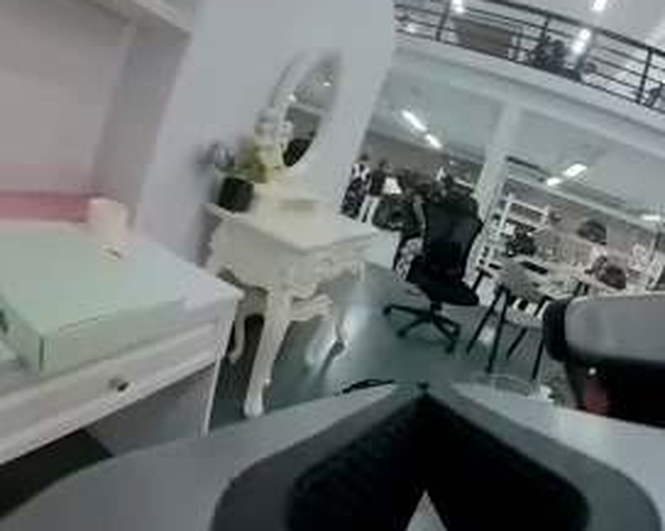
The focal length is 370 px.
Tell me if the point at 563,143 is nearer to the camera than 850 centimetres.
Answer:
Yes.
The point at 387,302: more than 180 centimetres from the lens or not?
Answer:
Yes.
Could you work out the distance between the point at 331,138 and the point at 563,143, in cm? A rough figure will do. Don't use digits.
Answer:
Three hundred thirty-six centimetres.
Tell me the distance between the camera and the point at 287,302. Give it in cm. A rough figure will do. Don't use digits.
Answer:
One hundred forty-three centimetres.
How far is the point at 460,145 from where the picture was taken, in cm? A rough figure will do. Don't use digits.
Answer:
Four hundred sixteen centimetres.
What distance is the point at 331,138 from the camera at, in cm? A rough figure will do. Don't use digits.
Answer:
Two hundred fifteen centimetres.
